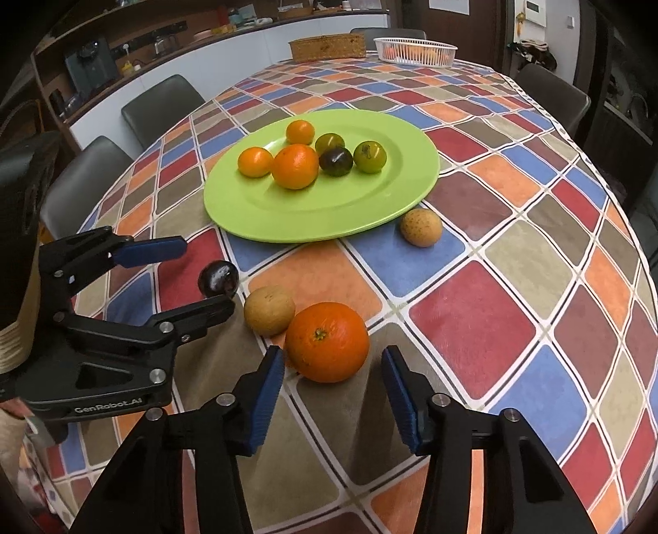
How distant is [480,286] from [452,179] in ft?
0.373

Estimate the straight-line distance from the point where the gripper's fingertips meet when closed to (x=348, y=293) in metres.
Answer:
0.040

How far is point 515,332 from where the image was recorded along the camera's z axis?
0.125 meters

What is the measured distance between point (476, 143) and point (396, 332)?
10.11 inches

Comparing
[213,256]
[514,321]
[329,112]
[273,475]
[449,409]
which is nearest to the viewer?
[449,409]

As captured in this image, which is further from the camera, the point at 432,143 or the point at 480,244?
the point at 432,143

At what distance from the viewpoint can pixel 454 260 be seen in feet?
0.515

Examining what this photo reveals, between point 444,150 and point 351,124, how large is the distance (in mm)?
109

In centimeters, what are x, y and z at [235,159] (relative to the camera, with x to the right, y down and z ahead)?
(-10.5, -13.3, 23.4)

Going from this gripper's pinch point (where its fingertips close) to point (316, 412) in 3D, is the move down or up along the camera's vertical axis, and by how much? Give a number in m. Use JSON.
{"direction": "down", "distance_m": 0.032}

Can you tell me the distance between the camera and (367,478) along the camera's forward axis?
0.099 metres

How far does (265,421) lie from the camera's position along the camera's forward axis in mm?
81

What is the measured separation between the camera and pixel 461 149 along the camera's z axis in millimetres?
227

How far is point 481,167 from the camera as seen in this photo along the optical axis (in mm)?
208

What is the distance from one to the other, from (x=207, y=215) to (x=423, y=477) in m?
0.263

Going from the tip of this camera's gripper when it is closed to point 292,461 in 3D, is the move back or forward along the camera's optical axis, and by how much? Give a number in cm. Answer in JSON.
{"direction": "back", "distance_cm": 2.2}

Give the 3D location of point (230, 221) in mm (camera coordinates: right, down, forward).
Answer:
(-78, -46, 177)

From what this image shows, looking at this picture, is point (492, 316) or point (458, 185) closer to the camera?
point (492, 316)

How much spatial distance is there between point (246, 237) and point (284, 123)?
19.2cm

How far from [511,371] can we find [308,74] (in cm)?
72.5

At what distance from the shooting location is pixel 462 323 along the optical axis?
13.5cm

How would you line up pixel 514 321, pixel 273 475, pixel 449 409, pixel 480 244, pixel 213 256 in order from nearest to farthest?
pixel 449 409
pixel 273 475
pixel 514 321
pixel 480 244
pixel 213 256

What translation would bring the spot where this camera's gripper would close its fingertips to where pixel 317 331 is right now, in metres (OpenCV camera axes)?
(-0.008, -0.015, -0.017)

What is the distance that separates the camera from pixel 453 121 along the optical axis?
0.880ft

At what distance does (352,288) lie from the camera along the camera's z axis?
0.156 m

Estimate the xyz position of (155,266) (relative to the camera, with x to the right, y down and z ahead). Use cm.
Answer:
(-16.5, -1.5, 19.3)
